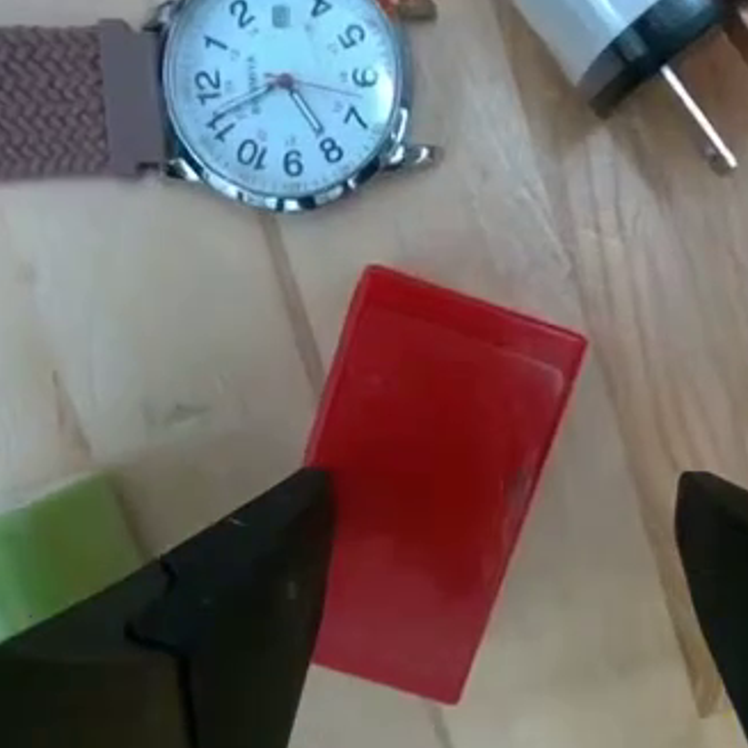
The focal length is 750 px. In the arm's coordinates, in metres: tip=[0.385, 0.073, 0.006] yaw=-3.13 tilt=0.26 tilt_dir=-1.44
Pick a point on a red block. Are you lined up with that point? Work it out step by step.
Red block: at (442, 508)
Going straight down, the gripper lands at: (508, 500)
Offset right in the picture: about -0.010 m
Offset up in the picture: about -0.001 m
Picture right, in the arm's axes = (cos(yaw), sin(yaw)) = (cos(-3.13), sin(-3.13)) = (-1.000, -0.012)
Picture up, in the arm's axes = (-sin(yaw), cos(yaw)) = (0.012, -1.000)
Move = offset right * picture right + offset up * picture up = -0.010 * (-1.000, -0.012) + (-0.001) * (0.012, -1.000) = (0.010, 0.001) m
Goal = tip + move = (0.385, 0.073) + (0.010, 0.001) = (0.395, 0.074) m
Distance to move = sqrt(0.010^2 + 0.001^2) = 0.010 m
Lined up (within 0.02 m)? 0.010 < 0.02, so yes
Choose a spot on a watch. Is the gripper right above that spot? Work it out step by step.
Watch: at (275, 99)
Going straight down, the gripper lands at: (508, 500)
Offset right in the picture: about -0.035 m
Offset up in the picture: about 0.059 m
Picture right, in the arm's axes = (cos(yaw), sin(yaw)) = (cos(-3.13), sin(-3.13)) = (-1.000, -0.012)
Picture up, in the arm's axes = (-sin(yaw), cos(yaw)) = (0.012, -1.000)
Move = offset right * picture right + offset up * picture up = -0.035 * (-1.000, -0.012) + 0.059 * (0.012, -1.000) = (0.036, -0.059) m
Goal = tip + move = (0.385, 0.073) + (0.036, -0.059) = (0.421, 0.014) m
Distance to move = sqrt(0.036^2 + (-0.059)^2) = 0.069 m
Lined up (within 0.02 m)? 0.069 >= 0.02, so no
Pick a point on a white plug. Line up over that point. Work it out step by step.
White plug: at (618, 26)
Going straight down, the gripper lands at: (508, 500)
Offset right in the picture: about 0.012 m
Offset up in the picture: about 0.063 m
Picture right, in the arm's axes = (cos(yaw), sin(yaw)) = (cos(-3.13), sin(-3.13)) = (-1.000, -0.012)
Picture up, in the arm's axes = (-sin(yaw), cos(yaw)) = (0.012, -1.000)
Move = offset right * picture right + offset up * picture up = 0.012 * (-1.000, -0.012) + 0.063 * (0.012, -1.000) = (-0.011, -0.063) m
Goal = tip + move = (0.385, 0.073) + (-0.011, -0.063) = (0.374, 0.010) m
Distance to move = sqrt((-0.011)^2 + (-0.063)^2) = 0.064 m
Already lined up (within 0.02 m)? 0.064 >= 0.02, so no
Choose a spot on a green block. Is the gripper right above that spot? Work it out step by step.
Green block: at (1, 566)
Going straight down, the gripper lands at: (508, 500)
Offset right in the picture: about -0.071 m
Offset up in the picture: about -0.007 m
Picture right, in the arm's axes = (cos(yaw), sin(yaw)) = (cos(-3.13), sin(-3.13)) = (-1.000, -0.012)
Picture up, in the arm's axes = (-sin(yaw), cos(yaw)) = (0.012, -1.000)
Move = offset right * picture right + offset up * picture up = -0.071 * (-1.000, -0.012) + (-0.007) * (0.012, -1.000) = (0.071, 0.008) m
Goal = tip + move = (0.385, 0.073) + (0.071, 0.008) = (0.456, 0.081) m
Distance to move = sqrt(0.071^2 + 0.008^2) = 0.071 m
Lined up (within 0.02 m)? 0.071 >= 0.02, so no
